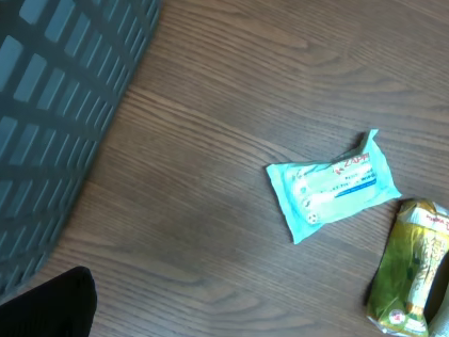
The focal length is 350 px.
How far is the teal packet from where the fingertips are?
Answer: Around 25.9 cm, I'd say.
how far in front of the tool tip is the grey slatted basket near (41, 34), along the approach
Answer: Something like 11.8 cm.
what sideways move puts the gripper in line with the grey slatted basket?
Answer: From here, 11.8 cm to the left.
